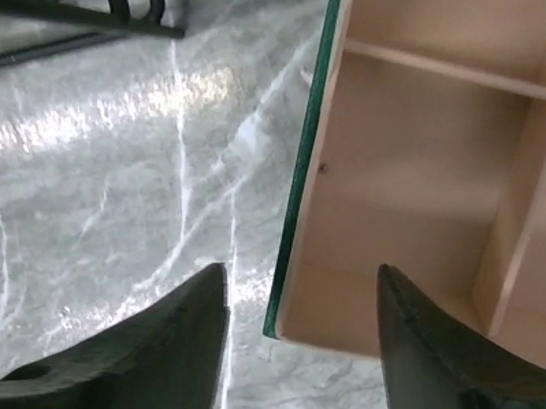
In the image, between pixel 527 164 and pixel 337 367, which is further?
pixel 337 367

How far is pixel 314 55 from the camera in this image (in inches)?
7.67

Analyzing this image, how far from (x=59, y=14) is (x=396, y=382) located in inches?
4.17

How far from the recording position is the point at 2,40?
8.11 inches

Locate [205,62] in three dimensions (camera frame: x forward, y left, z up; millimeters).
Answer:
(201, 24, 52)

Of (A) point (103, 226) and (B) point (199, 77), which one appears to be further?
(A) point (103, 226)

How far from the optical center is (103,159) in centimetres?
21.6

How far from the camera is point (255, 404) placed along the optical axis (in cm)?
23.8

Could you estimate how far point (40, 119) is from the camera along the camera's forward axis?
0.707 feet

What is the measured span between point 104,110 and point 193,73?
0.038 metres

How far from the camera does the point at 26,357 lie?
24.7cm

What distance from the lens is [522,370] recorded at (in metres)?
0.075

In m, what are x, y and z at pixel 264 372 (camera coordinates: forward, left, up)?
(0.233, 0.003, -0.073)

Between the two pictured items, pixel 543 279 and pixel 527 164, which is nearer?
pixel 527 164

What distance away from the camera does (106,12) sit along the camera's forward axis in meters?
0.141

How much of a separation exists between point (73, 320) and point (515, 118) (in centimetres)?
19.9

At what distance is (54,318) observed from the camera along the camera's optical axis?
0.785 feet

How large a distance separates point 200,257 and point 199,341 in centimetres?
10.7

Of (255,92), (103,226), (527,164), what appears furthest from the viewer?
(103,226)

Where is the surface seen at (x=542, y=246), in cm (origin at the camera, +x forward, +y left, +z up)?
(20.1, -10.5, -1.7)

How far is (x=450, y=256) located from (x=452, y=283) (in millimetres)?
12

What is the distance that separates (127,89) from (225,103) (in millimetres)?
37

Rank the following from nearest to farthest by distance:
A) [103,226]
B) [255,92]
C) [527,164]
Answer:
[527,164] < [255,92] < [103,226]
